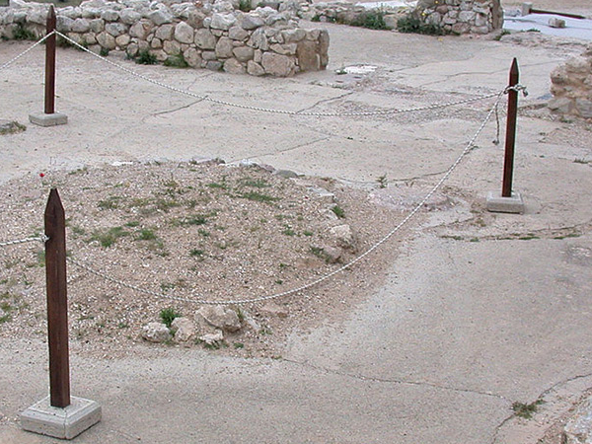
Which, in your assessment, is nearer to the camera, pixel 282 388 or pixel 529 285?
pixel 282 388

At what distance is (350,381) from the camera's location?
603 cm

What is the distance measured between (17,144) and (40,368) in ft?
17.8

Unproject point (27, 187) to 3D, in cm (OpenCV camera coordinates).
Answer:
(-247, -31, 905)

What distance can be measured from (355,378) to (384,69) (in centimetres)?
1009

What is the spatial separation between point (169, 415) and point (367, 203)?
422 cm

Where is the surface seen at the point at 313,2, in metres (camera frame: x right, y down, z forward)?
(0.39, -4.98, 22.71)

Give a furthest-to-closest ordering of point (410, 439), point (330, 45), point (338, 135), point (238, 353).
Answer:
point (330, 45), point (338, 135), point (238, 353), point (410, 439)

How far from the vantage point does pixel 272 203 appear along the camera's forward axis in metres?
8.60

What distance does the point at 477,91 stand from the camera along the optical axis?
556 inches

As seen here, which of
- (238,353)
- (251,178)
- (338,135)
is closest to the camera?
(238,353)

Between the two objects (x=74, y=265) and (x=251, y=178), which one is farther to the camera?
(x=251, y=178)

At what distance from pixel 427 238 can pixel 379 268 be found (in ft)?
2.90

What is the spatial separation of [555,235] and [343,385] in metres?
3.43

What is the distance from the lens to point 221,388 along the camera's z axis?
5.80 meters

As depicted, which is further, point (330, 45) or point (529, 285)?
point (330, 45)

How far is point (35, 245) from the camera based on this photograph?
7593 mm

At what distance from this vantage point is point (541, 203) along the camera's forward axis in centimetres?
953

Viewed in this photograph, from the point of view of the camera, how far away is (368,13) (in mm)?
20106

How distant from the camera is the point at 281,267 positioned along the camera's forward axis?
741 centimetres

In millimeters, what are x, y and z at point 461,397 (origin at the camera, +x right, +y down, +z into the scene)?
(965, 1025, 5890)

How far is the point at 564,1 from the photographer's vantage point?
23945 millimetres

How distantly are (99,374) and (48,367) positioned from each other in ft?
0.99
